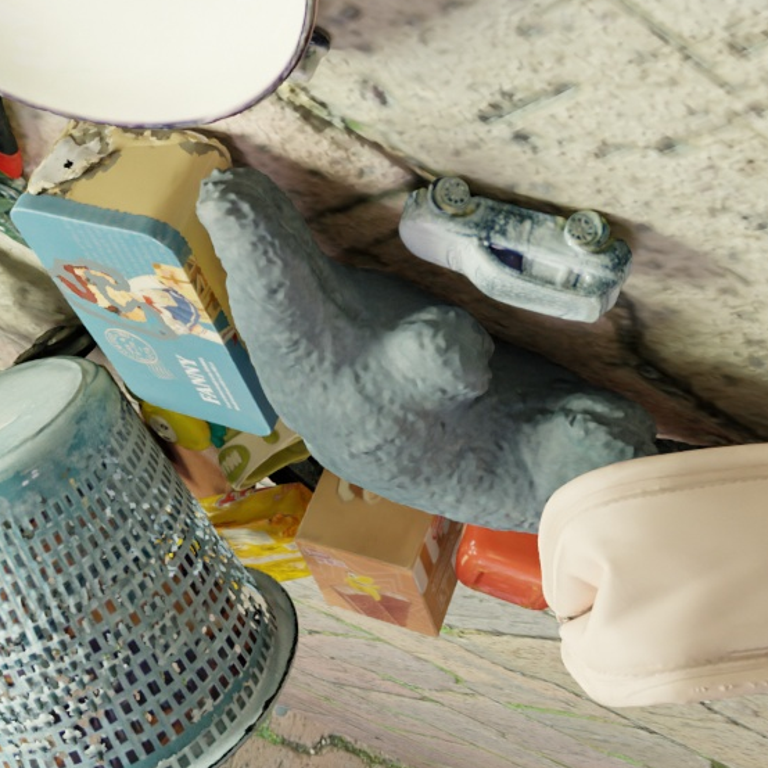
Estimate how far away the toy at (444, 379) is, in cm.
57.6
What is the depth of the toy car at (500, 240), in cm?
49.3
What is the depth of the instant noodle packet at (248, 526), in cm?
85.5
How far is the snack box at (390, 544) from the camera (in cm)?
78.7
